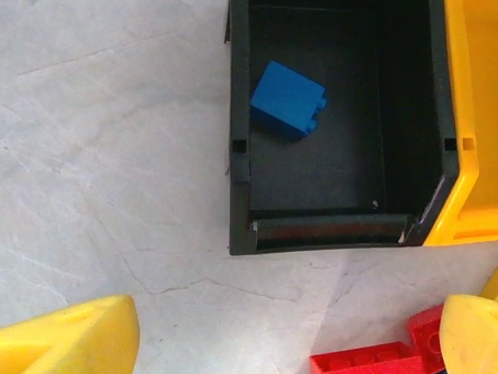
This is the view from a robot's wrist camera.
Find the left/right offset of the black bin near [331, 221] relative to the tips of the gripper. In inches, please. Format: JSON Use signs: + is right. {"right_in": 1.0}
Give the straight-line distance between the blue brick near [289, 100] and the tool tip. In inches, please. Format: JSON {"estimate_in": 7.3}
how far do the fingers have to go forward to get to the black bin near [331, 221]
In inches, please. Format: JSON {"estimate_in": 5.5}
